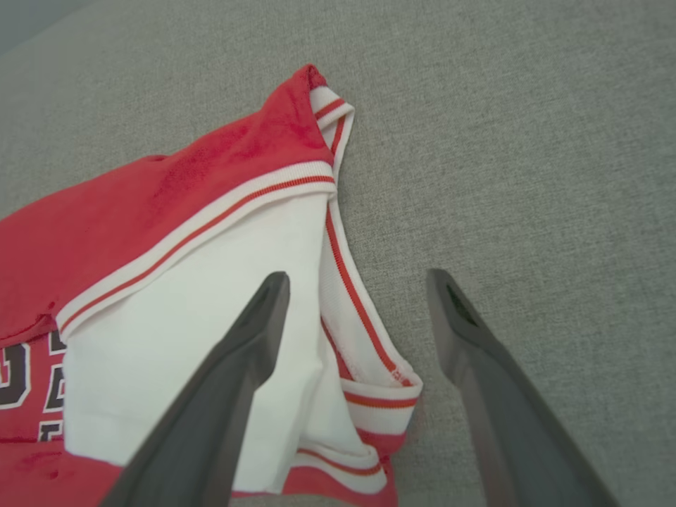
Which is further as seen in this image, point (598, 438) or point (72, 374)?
point (72, 374)

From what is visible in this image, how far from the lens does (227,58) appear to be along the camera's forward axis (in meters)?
0.214

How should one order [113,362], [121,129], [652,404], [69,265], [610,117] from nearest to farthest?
[652,404] < [610,117] < [113,362] < [69,265] < [121,129]

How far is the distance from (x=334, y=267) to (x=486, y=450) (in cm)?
10.3

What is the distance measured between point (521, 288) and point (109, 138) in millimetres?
257

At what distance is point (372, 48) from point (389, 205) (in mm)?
91

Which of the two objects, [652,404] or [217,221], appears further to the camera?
[217,221]

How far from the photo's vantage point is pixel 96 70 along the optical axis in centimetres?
25.8

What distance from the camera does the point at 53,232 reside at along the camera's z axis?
19.7 centimetres

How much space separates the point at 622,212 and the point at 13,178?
0.373 metres

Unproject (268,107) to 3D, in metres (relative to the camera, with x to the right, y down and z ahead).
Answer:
(-0.032, -0.069, 0.164)

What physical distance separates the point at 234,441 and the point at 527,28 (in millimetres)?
204

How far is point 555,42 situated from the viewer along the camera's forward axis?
0.506 feet

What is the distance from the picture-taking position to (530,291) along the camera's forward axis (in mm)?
134

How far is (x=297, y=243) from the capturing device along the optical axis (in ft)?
0.494

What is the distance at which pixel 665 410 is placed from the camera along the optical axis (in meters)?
0.112

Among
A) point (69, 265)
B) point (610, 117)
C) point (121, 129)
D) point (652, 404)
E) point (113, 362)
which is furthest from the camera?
point (121, 129)

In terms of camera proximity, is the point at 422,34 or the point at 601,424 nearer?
the point at 601,424

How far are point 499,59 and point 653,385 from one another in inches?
5.85

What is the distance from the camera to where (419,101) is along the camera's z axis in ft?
0.548

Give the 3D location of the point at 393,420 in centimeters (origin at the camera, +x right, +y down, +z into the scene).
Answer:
(2.2, 6.4, 13.4)

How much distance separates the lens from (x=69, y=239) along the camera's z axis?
0.193 metres

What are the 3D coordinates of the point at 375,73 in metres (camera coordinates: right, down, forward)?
(0.020, -0.093, 0.179)
